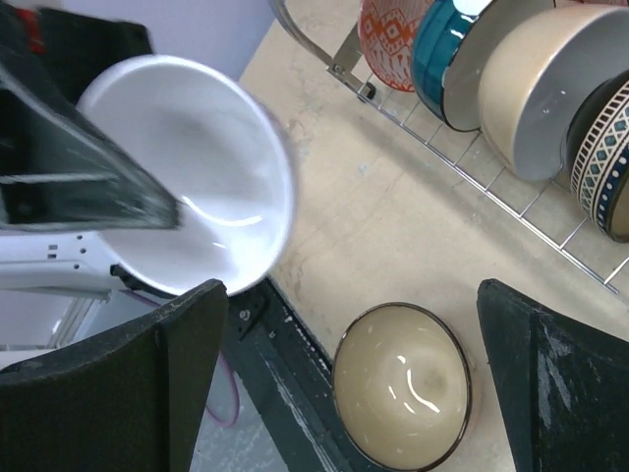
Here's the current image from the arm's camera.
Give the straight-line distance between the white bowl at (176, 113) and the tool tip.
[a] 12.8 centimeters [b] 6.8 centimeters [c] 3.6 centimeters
[a] 12.8 centimeters
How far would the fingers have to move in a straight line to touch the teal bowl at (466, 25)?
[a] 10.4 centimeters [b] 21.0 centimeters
[b] 21.0 centimeters
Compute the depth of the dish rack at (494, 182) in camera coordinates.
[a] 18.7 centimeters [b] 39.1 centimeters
[b] 39.1 centimeters
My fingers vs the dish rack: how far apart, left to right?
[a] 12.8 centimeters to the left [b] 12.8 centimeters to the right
[b] 12.8 centimeters to the right
